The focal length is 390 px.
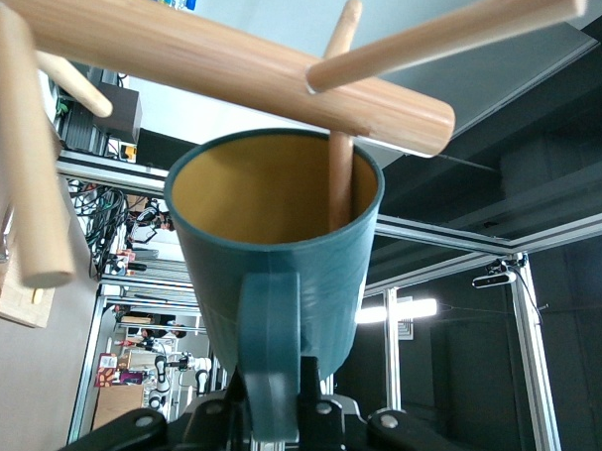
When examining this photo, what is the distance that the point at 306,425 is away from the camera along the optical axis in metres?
0.11

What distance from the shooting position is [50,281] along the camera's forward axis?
0.09 meters

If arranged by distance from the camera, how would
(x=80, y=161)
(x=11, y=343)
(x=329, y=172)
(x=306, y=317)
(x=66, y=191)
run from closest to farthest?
(x=306, y=317) → (x=329, y=172) → (x=11, y=343) → (x=80, y=161) → (x=66, y=191)

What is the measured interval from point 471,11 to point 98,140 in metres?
0.86

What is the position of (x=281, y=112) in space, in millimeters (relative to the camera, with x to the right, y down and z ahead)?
(-7, -42, 143)

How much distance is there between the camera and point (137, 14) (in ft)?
0.40

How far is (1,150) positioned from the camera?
1.484 ft

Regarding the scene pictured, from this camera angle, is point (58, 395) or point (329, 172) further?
point (58, 395)

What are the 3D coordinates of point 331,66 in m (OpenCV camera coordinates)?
(0.010, -0.054, 0.131)

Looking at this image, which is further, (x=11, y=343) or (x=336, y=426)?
(x=11, y=343)

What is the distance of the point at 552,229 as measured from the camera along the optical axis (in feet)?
3.29

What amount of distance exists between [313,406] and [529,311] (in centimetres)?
103.4

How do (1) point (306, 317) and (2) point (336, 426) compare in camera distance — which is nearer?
(2) point (336, 426)

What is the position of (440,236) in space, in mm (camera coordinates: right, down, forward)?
(382, 30, 1048)

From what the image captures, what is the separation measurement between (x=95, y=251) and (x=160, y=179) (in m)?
0.91

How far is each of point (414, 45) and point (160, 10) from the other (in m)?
0.08

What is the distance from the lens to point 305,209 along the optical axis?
184mm

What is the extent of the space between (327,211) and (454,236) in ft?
3.19

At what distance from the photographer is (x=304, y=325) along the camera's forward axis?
134 millimetres

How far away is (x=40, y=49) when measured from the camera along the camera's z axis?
0.12 metres

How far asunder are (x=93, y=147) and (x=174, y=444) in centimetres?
81.1

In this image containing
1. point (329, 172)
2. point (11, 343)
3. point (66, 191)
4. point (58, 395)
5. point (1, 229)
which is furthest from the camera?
point (58, 395)

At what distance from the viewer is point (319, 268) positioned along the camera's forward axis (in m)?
0.12
